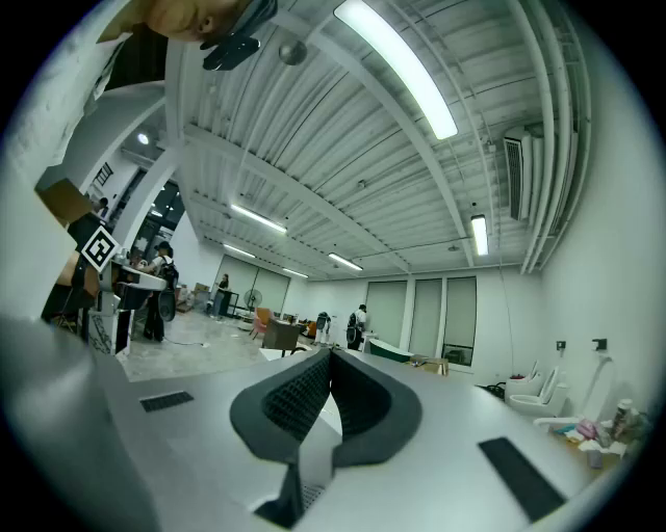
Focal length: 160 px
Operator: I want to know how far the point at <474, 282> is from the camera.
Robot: 308.2 cm.
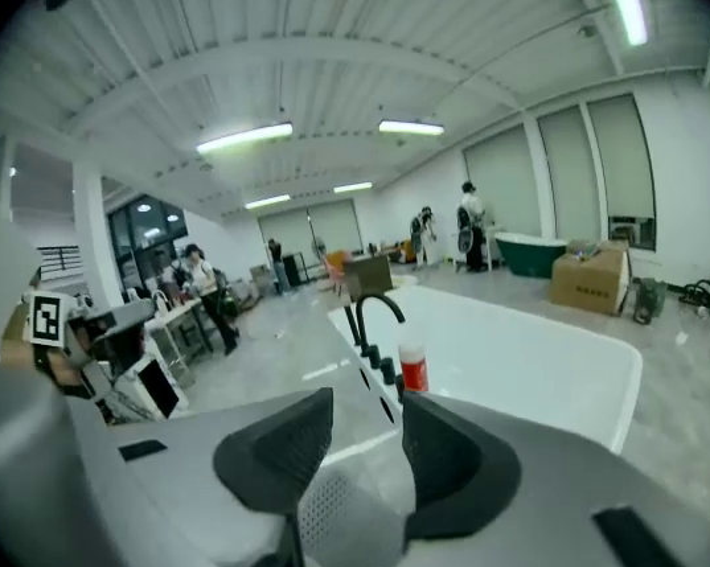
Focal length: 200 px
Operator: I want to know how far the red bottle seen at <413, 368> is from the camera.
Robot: 41.8 cm.
